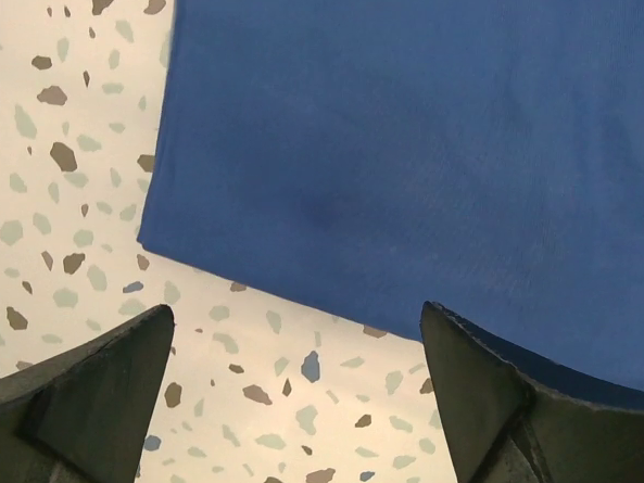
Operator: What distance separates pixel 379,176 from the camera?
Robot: Approximately 234 mm
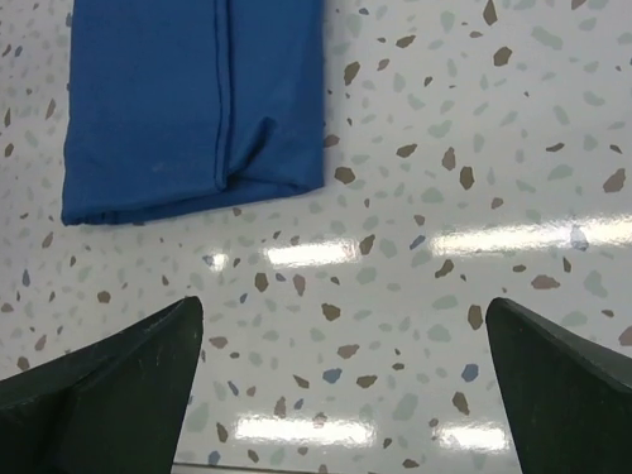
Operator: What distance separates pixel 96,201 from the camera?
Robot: Approximately 523 mm
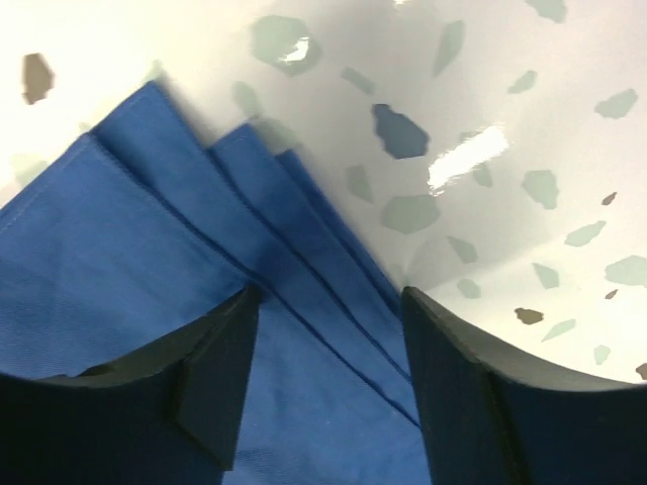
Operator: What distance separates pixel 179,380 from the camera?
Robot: Approximately 74 mm
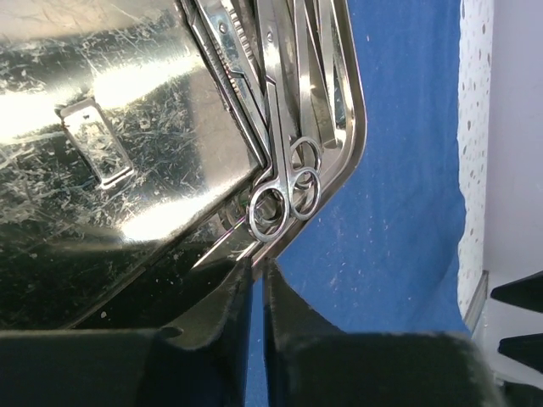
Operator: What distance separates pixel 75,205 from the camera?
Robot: Approximately 101 mm
